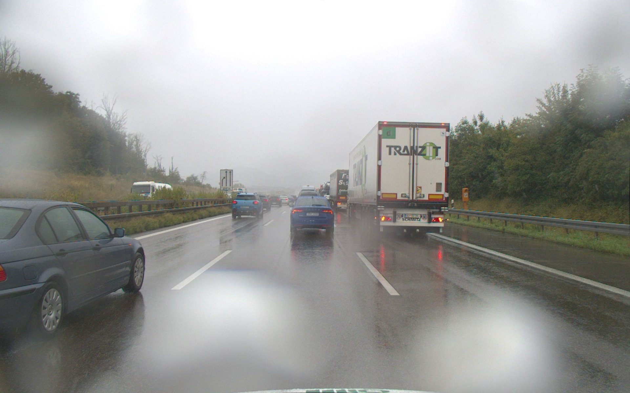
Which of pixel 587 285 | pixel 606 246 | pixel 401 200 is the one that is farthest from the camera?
pixel 401 200

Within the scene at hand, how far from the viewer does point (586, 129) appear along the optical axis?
83.5 ft

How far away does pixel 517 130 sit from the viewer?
35169 mm

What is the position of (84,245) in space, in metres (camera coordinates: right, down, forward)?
(-2.76, 0.59, 6.22)

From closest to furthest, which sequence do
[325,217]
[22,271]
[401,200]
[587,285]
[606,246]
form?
[22,271] → [587,285] → [606,246] → [401,200] → [325,217]

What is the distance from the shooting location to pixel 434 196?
62.2 feet

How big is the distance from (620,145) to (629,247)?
8.29 metres

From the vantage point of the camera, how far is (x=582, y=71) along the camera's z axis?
86.0 feet

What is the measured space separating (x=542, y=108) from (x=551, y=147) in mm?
4030

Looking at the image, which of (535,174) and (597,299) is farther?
(535,174)

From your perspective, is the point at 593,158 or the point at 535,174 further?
the point at 535,174

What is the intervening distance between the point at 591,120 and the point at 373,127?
503 inches

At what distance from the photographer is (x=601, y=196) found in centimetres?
2379

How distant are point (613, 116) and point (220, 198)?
36937 mm

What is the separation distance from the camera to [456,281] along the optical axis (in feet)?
61.3

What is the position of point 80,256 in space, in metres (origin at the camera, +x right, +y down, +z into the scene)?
(-2.81, 0.71, 6.23)

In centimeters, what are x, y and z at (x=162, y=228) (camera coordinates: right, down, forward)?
(-716, 151, 2410)

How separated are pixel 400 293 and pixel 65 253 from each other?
4.83 m

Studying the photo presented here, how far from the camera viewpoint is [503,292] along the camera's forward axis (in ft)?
27.9

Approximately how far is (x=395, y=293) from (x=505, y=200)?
3023 cm

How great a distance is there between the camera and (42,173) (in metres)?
78.3

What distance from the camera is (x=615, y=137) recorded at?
22.6 metres

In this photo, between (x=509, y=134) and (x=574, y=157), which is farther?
(x=509, y=134)
